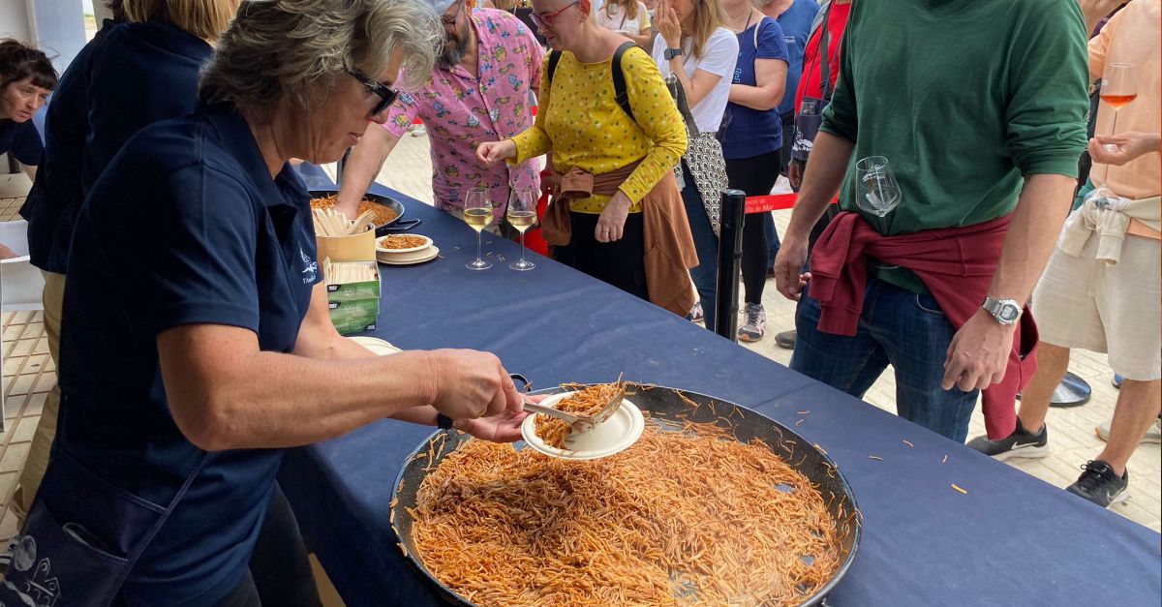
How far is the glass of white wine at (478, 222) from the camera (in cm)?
253.7
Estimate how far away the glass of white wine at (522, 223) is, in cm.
257.2
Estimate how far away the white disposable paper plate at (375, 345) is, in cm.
188.6
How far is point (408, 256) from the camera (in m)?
2.650
